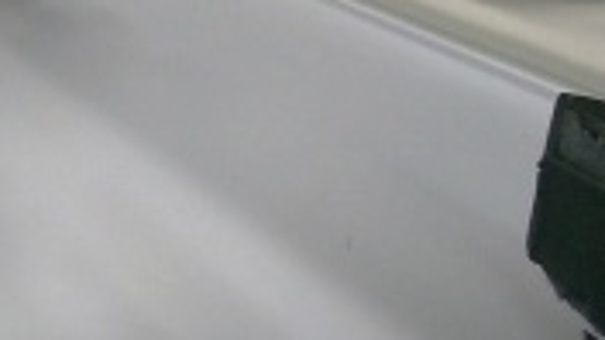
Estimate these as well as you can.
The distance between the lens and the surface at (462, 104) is 218 millimetres.
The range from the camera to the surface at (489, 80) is 223 millimetres.
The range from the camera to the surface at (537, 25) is 215 millimetres.
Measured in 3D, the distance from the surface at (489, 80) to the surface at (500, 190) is 39 millimetres.
